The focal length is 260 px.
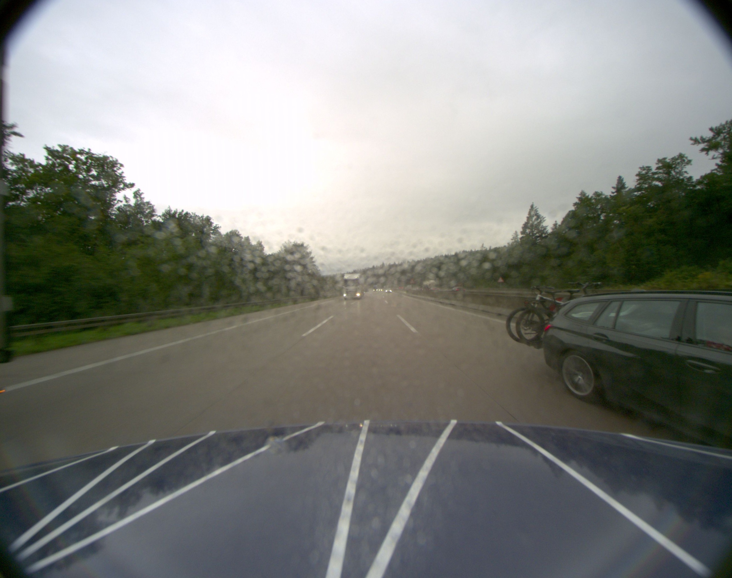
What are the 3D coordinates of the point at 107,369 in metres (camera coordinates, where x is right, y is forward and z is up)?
(-5.94, 5.86, -1.76)

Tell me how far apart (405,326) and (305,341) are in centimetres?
428

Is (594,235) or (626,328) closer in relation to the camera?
(626,328)

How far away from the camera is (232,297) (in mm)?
25560

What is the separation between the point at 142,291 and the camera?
47.1 feet

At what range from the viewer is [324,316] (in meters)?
16.1

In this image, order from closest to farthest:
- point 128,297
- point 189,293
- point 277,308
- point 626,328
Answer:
1. point 626,328
2. point 128,297
3. point 189,293
4. point 277,308

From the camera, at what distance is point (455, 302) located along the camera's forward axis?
21.0 metres

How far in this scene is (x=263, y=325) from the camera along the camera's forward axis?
12521 mm

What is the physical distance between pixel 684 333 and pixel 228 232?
259ft

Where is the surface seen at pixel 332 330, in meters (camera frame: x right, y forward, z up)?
(-1.39, 10.35, -1.56)

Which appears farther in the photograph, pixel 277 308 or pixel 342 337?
pixel 277 308

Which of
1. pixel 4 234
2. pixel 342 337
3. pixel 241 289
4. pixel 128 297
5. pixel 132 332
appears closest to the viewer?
pixel 4 234

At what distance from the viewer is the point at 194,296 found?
2099 cm

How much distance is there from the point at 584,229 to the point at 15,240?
94.7 meters

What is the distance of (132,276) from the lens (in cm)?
1627

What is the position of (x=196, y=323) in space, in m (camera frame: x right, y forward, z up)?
(-9.06, 13.61, -1.67)

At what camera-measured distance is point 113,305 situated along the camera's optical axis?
13.3 meters

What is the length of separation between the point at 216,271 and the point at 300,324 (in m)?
15.9

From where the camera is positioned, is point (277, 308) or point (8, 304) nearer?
point (8, 304)

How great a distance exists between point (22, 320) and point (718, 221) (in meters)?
103

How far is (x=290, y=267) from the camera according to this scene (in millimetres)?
44697

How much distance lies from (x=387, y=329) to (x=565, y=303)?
653 cm
